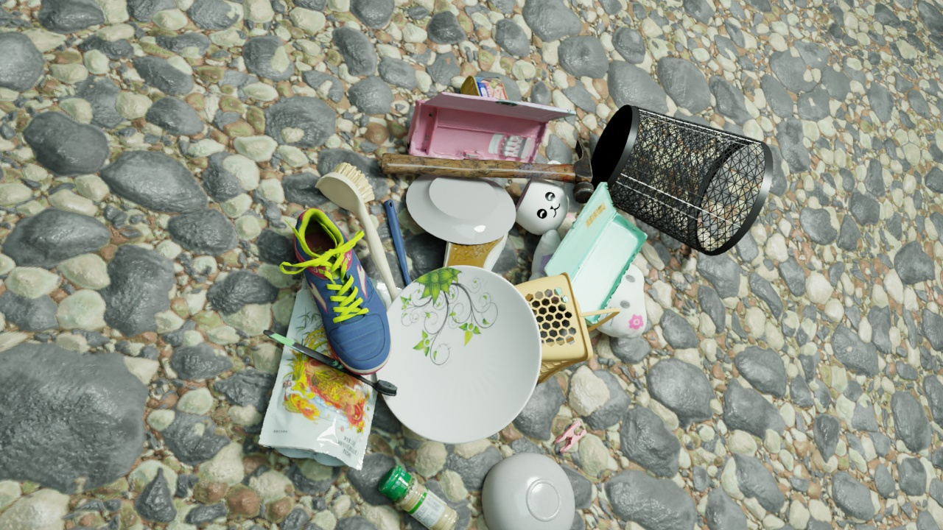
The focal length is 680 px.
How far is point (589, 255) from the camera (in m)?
1.00
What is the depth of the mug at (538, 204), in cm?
110.2
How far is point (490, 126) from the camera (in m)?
1.04
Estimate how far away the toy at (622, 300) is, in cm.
108.4
